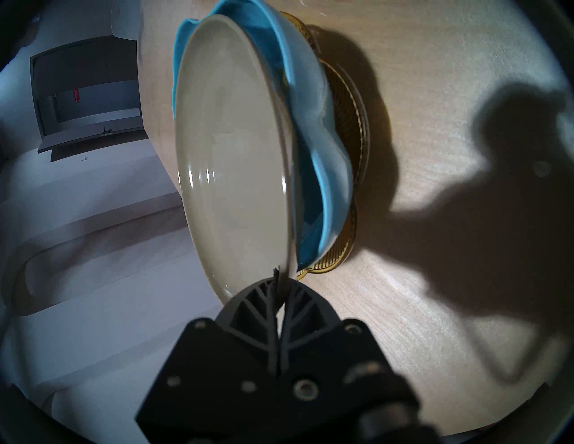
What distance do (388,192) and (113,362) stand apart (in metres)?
1.633

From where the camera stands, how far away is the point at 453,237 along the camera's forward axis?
110 mm

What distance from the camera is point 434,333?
0.436 feet

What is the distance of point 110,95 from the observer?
419.0cm

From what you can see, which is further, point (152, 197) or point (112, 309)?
point (152, 197)

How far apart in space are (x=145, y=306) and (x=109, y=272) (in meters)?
0.617

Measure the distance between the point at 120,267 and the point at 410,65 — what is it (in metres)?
2.104

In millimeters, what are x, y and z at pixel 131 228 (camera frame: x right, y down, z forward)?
(-1409, 77, 1927)

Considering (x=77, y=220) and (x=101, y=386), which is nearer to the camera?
(x=101, y=386)

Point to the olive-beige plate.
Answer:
(229,149)

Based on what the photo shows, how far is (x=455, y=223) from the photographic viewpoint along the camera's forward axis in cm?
10.7

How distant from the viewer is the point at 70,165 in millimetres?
2487

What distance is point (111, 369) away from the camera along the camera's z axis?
1.070 metres

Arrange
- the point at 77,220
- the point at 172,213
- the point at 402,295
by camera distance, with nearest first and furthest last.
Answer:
the point at 402,295
the point at 77,220
the point at 172,213

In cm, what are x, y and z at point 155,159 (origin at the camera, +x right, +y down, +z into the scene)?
(-152.9, -74.0, 250.8)

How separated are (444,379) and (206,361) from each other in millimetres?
179

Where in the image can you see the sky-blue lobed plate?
[313,102]

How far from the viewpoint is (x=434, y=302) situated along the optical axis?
0.129 meters

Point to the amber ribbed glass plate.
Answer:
(353, 130)

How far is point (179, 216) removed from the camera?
2.146m
